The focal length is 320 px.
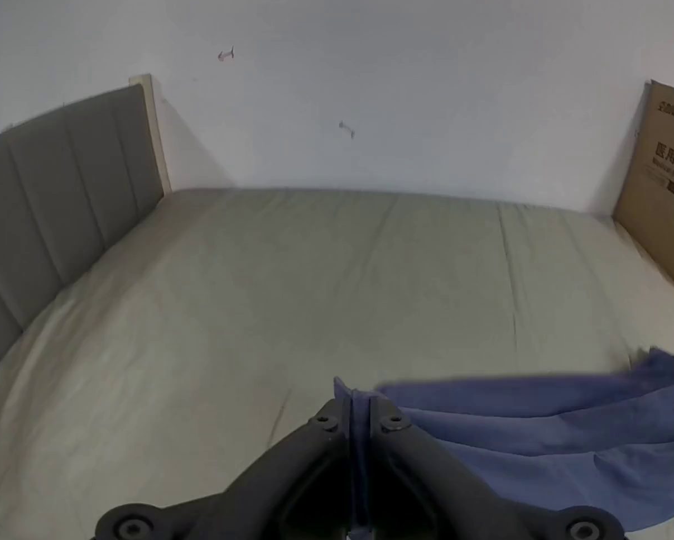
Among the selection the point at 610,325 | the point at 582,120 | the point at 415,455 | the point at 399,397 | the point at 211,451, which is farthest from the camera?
the point at 582,120

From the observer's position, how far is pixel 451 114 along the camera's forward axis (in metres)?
0.734

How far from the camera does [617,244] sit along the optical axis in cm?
64.2

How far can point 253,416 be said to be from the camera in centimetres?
33.4

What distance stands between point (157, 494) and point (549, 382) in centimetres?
48.6

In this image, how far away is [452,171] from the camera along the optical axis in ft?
2.717

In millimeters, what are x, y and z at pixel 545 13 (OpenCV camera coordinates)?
(526, -667, 511)

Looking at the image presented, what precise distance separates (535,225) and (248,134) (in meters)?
0.829

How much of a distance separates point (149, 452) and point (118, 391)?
111 millimetres

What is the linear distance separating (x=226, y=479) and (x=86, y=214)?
66.0 centimetres

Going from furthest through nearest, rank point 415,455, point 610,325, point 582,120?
point 582,120 > point 610,325 > point 415,455

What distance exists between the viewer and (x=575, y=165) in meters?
0.746

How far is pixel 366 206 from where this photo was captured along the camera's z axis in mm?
779

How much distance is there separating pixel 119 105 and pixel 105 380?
2.259 ft

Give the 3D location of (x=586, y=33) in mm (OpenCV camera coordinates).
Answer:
(661, -646, 506)

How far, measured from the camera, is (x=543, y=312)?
454mm

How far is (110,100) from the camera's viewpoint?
0.597m

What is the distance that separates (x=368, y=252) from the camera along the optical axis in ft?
1.984

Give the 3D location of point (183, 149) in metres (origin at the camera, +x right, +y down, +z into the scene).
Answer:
(-0.485, -0.371, 0.872)

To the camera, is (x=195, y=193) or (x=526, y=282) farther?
(x=195, y=193)

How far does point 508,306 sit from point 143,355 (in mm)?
575

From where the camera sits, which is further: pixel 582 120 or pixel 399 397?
pixel 582 120

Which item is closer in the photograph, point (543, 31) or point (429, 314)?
point (429, 314)
